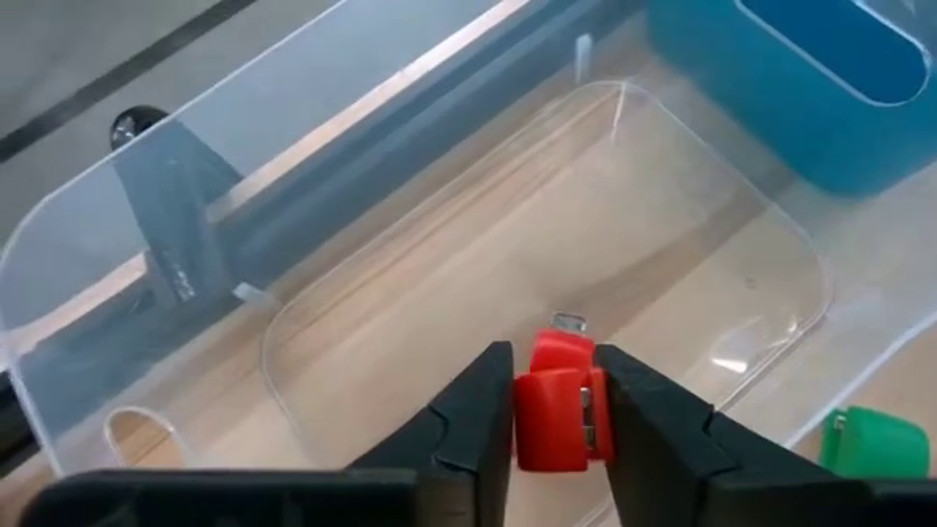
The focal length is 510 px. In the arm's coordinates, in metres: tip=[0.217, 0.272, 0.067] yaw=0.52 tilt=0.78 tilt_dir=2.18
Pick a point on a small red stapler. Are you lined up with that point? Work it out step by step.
Small red stapler: at (556, 417)
Spot straight below the gripper: (555, 377)
Offset right in the picture ≈ -0.001 m
Offset up in the picture ≈ -0.011 m
Picture right, in the arm's axes = (cos(yaw), sin(yaw)) = (cos(0.52), sin(0.52)) = (0.868, 0.497)
Picture up, in the arm's axes = (-sin(yaw), cos(yaw)) = (-0.497, 0.868)
Move = offset right × picture right + offset up × picture up = -0.001 × (0.868, 0.497) + (-0.011) × (-0.497, 0.868) = (0.005, -0.010) m
Target = tip + move = (0.217, 0.272) + (0.005, -0.010) = (0.222, 0.262) m
Length of the move = √(0.005² + (-0.010)²) = 0.011 m
Lined up (within 0.02 m)? 0.011 < 0.02, so yes
